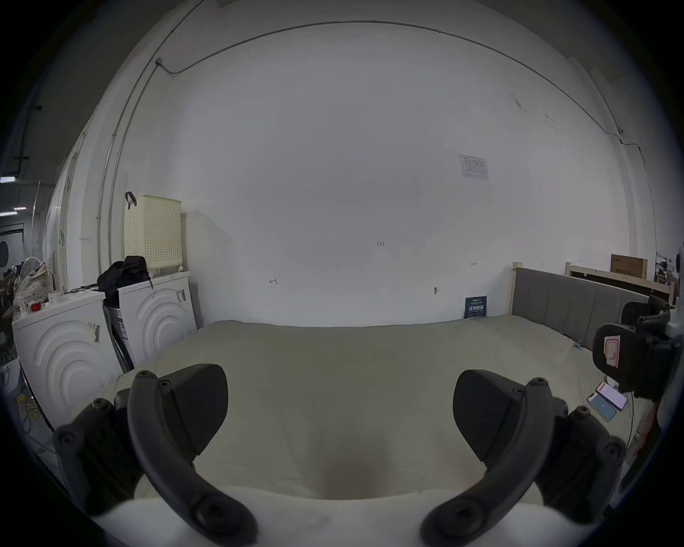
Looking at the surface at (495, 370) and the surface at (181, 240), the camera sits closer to the surface at (495, 370).
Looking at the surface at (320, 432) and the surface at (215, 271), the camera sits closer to the surface at (320, 432).
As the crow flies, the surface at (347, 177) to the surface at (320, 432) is 116 centimeters.
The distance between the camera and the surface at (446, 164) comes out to 102 centimeters.
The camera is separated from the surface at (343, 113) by 100 centimeters.
